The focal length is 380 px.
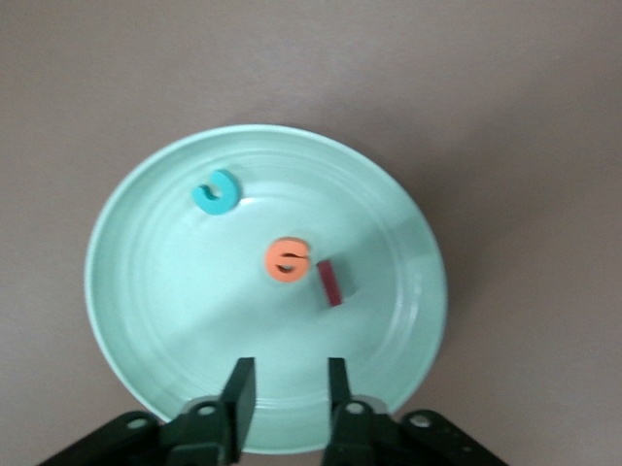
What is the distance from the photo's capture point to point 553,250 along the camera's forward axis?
8.61 inches

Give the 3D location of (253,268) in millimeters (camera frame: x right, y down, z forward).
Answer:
(-36, 18, 220)

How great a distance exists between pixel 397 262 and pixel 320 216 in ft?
0.164

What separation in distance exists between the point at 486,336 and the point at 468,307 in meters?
0.024

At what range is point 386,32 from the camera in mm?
190

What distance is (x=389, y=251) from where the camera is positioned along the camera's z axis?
21.0cm

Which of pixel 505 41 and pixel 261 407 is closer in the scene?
pixel 505 41

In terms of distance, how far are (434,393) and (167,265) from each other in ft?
0.618

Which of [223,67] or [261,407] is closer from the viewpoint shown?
[223,67]

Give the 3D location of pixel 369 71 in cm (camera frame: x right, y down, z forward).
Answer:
(2.9, -8.6, 19.5)

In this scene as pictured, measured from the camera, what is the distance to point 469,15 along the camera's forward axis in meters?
0.187

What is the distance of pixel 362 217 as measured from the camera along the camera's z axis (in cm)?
20.6

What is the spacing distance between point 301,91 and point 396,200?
76mm

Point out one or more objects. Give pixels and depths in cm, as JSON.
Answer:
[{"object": "green plate", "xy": [147, 340], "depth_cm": 22.6}]

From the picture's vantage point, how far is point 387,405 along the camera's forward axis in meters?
0.224

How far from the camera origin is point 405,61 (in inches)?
7.62

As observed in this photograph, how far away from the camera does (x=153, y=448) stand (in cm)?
10.6

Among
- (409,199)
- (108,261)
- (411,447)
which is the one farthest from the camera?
(108,261)
